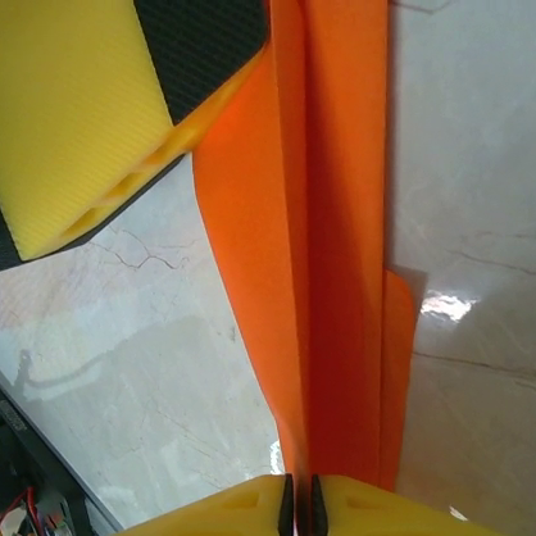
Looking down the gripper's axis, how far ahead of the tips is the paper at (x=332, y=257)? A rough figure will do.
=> 0.01 meters from the fingertips.
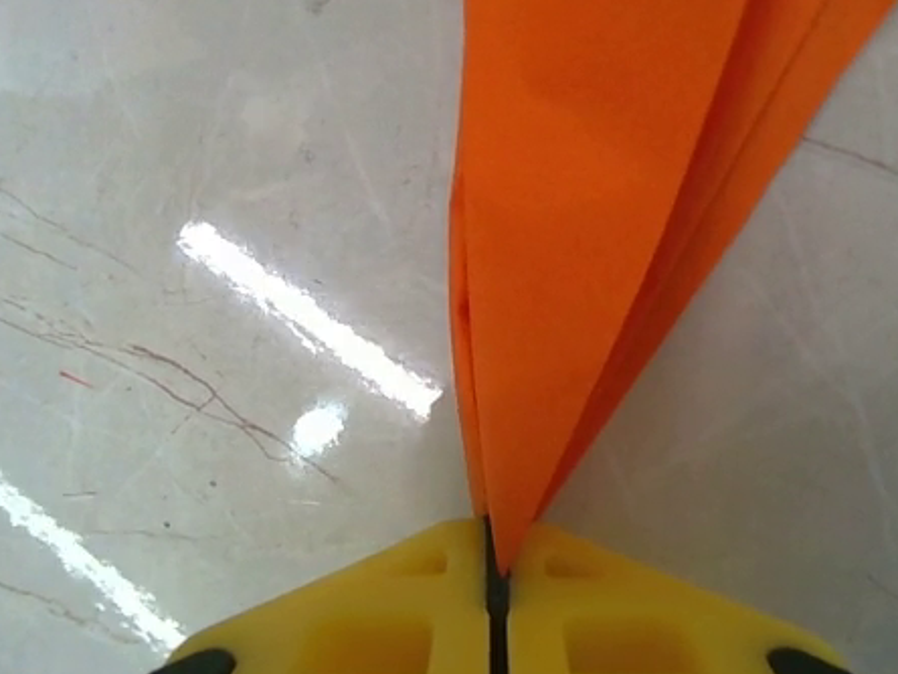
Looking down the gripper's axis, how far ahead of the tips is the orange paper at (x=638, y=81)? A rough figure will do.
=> 0.01 meters from the fingertips.
